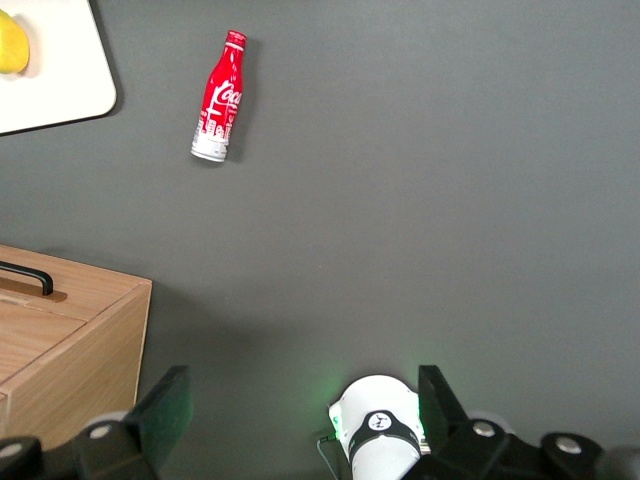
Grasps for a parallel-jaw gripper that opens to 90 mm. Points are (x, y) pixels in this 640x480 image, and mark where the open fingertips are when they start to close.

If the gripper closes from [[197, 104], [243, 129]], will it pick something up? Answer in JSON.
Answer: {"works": true}

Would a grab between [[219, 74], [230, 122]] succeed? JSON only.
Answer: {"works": false, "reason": "too_narrow"}

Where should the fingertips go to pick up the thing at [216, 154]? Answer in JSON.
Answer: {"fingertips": [[202, 91], [246, 106]]}

